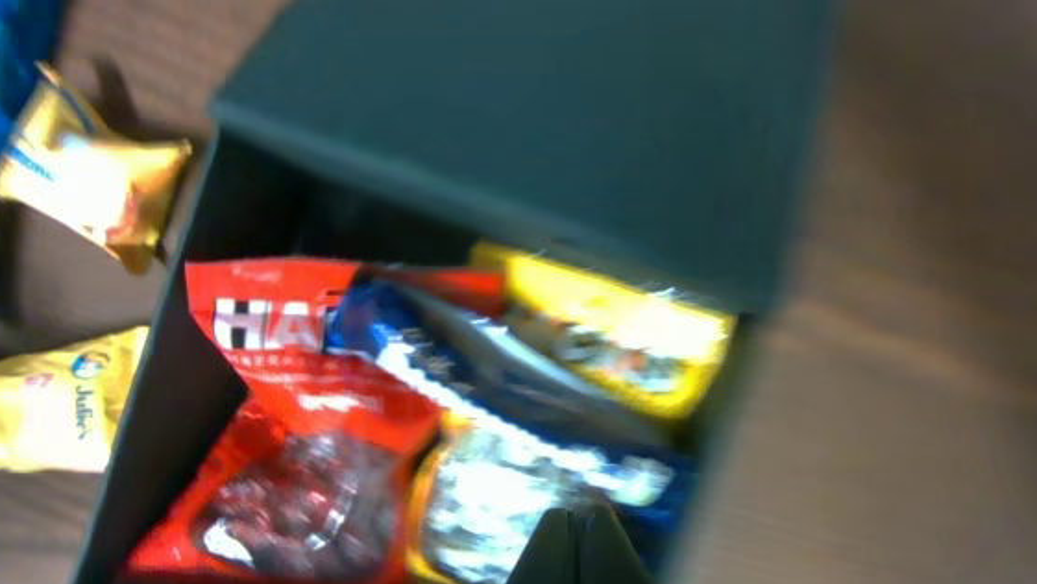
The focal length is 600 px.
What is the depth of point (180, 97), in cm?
27.5
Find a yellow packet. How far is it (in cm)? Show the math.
Location: (56, 389)
Opposite edges: (68, 348), (68, 468)
Apparent span = 468 - 348 = 120 px
True span ≈ 5.2 cm
Distance = focal length · true span / apparent span = 600 · 5.2 / 120 = 26.0 cm
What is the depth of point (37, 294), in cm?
27.7
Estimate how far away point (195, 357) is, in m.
0.220
